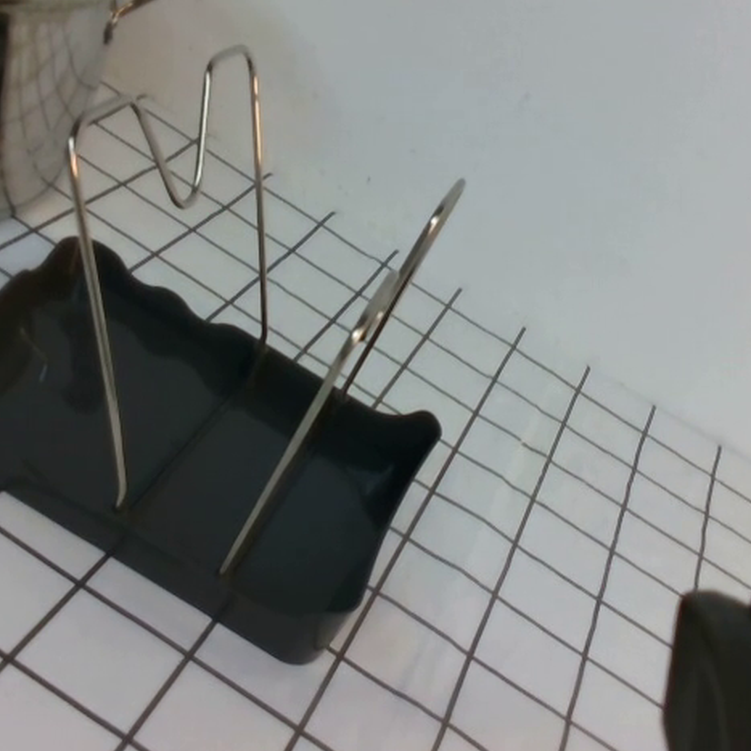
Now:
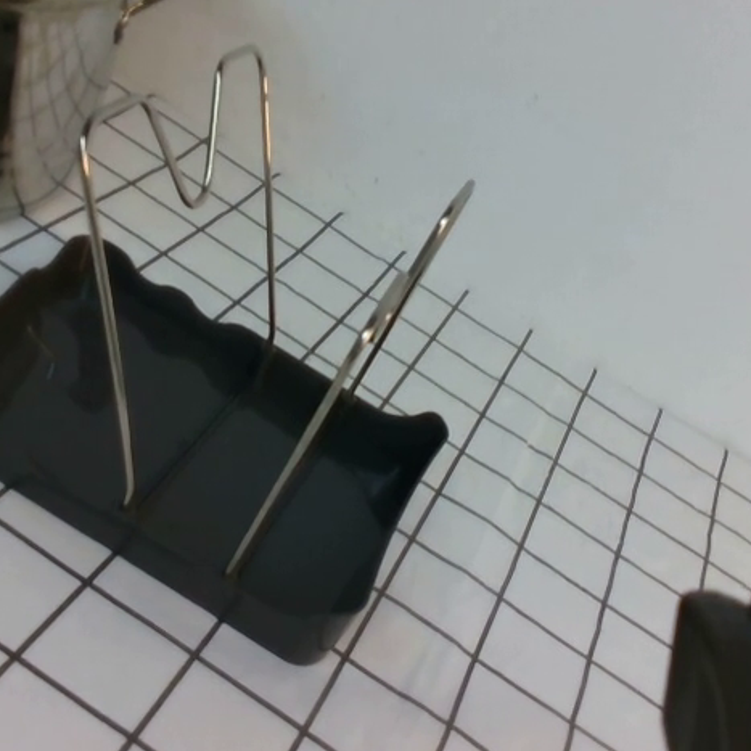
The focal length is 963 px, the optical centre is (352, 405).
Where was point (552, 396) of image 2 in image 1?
[545, 394]
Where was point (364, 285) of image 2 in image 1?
[356, 284]
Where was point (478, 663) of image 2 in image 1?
[473, 660]
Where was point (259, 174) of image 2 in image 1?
[250, 174]
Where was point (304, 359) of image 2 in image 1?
[297, 359]
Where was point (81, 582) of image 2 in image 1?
[74, 584]
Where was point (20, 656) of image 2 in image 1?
[13, 659]
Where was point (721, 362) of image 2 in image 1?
[713, 358]
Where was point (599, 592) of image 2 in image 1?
[593, 589]
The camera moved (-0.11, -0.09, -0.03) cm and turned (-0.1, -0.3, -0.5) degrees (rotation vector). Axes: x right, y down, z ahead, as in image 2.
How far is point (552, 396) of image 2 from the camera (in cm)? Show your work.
Same point in image 1: (545, 394)
Lens distortion: small
Without the rotation = (545, 394) rotated by (0.1, 0.3, 0.5) degrees = (550, 394)
Disparity in x = 550 - 552 = -2 px, too small to triangulate
Depth: about 59.6 cm
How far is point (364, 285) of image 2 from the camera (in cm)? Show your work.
Same point in image 1: (356, 284)
Lens distortion: small
Without the rotation = (356, 284) rotated by (0.1, 0.3, 0.5) degrees = (362, 282)
Disparity in y = 282 - 285 = -3 px, too small to triangulate
Depth: about 59.4 cm
